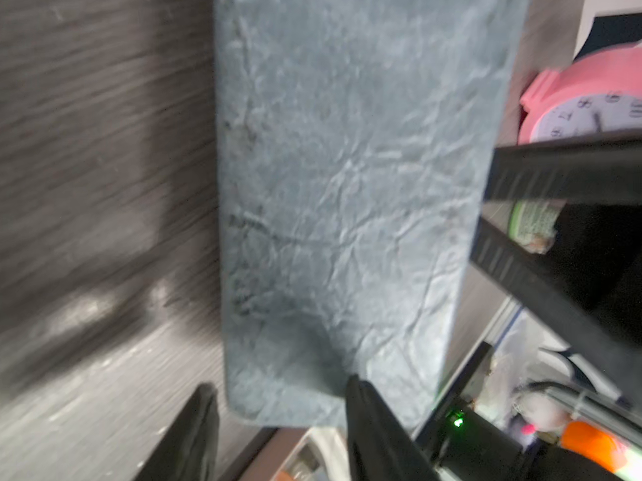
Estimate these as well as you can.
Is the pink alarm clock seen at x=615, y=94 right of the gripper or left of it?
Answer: right
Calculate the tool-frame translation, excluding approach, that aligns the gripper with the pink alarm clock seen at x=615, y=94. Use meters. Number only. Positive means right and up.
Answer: (0.232, 0.055)
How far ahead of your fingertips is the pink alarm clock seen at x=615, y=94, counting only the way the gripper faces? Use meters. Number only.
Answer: 0.174
